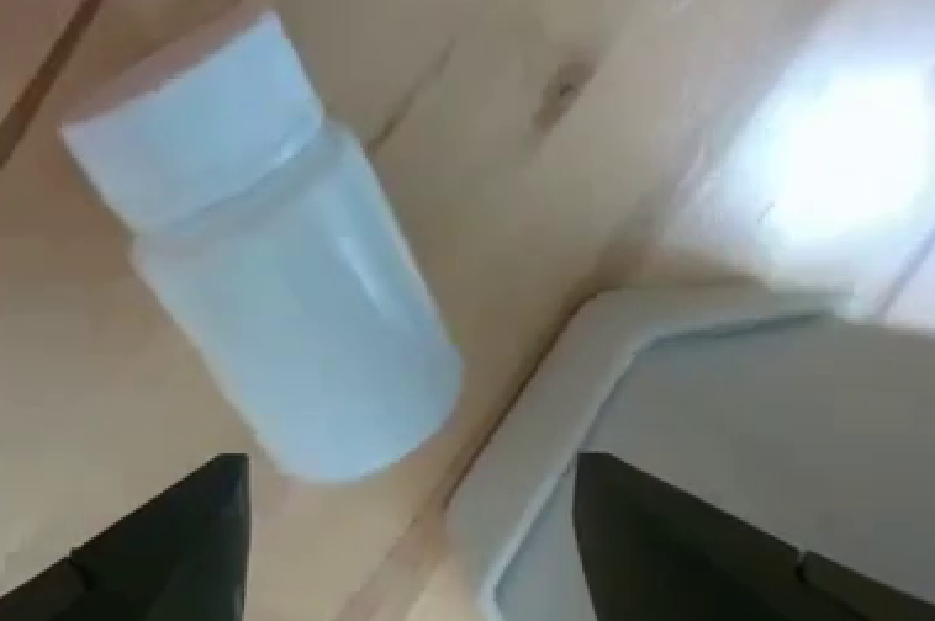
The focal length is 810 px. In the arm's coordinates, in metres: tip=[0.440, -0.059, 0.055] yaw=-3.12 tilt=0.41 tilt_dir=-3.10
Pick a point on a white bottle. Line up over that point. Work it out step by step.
White bottle: pixel (238, 181)
Spot straight below the gripper: (358, 425)
Gap right in the picture ≈ -0.017 m
Gap up in the picture ≈ 0.040 m
Picture right, in the arm's axes = (cos(yaw), sin(yaw)) = (cos(-3.12), sin(-3.12)) = (-1.000, -0.022)
Picture up, in the arm's axes = (-sin(yaw), cos(yaw)) = (0.022, -1.000)
Move = gap right × picture right + gap up × picture up = -0.017 × (-1.000, -0.022) + 0.040 × (0.022, -1.000) = (0.018, -0.040) m
Goal = tip + move = (0.440, -0.059) + (0.018, -0.040) = (0.458, -0.099) m
Length of the move = √(0.018² + (-0.040)²) = 0.044 m
Lined up to begin with (within 0.02 m)? 0.044 ≥ 0.02, so no
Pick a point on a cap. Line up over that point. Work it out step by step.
Cap: pixel (203, 119)
Spot straight below the gripper: (358, 425)
Gap right in the picture ≈ -0.021 m
Gap up in the picture ≈ 0.048 m
Picture right, in the arm's axes = (cos(yaw), sin(yaw)) = (cos(-3.12), sin(-3.12)) = (-1.000, -0.022)
Picture up, in the arm's axes = (-sin(yaw), cos(yaw)) = (0.022, -1.000)
Move = gap right × picture right + gap up × picture up = -0.021 × (-1.000, -0.022) + 0.048 × (0.022, -1.000) = (0.022, -0.048) m
Goal = tip + move = (0.440, -0.059) + (0.022, -0.048) = (0.462, -0.107) m
Length of the move = √(0.022² + (-0.048)²) = 0.053 m
Lined up to begin with (within 0.02 m)? 0.053 ≥ 0.02, so no
